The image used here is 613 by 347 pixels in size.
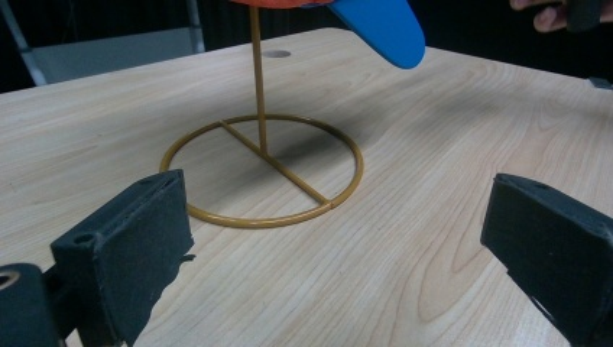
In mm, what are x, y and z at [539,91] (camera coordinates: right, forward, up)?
(310, 413, 109)

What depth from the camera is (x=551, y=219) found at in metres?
0.07

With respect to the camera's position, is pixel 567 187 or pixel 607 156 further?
pixel 607 156

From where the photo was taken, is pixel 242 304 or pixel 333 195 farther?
pixel 333 195

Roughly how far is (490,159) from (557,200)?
226 millimetres

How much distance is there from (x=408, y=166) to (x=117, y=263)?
9.05 inches

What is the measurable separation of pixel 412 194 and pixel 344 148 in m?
0.08

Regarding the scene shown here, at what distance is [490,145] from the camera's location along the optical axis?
0.29 metres

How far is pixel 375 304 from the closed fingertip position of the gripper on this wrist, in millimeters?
74

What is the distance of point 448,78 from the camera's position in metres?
0.44

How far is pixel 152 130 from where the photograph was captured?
0.30 m

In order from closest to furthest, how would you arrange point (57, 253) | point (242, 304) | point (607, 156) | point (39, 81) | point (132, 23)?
1. point (57, 253)
2. point (242, 304)
3. point (607, 156)
4. point (39, 81)
5. point (132, 23)

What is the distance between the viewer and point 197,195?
0.715ft

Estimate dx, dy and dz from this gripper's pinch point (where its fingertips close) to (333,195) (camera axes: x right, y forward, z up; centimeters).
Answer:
(0.9, 10.9, -0.8)

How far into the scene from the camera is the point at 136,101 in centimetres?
34.8

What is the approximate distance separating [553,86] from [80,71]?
1753mm

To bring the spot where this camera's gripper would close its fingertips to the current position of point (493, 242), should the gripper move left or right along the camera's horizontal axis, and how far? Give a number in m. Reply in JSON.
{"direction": "right", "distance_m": 0.040}

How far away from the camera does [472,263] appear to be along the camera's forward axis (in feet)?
0.58

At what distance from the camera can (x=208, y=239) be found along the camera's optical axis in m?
0.19

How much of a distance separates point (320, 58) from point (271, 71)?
0.10 meters

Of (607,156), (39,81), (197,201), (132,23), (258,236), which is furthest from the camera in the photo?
(132,23)

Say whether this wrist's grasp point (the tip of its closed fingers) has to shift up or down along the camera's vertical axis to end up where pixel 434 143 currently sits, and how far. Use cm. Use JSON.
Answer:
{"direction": "up", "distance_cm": 3.5}

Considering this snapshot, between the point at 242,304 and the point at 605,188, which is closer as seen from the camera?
the point at 242,304

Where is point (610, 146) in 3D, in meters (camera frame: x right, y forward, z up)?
(0.285, 0.293, 0.025)

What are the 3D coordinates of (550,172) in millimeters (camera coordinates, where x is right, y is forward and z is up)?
(199, 255, 1)

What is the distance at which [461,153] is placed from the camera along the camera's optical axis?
0.28m

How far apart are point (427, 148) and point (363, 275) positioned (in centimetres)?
15.8
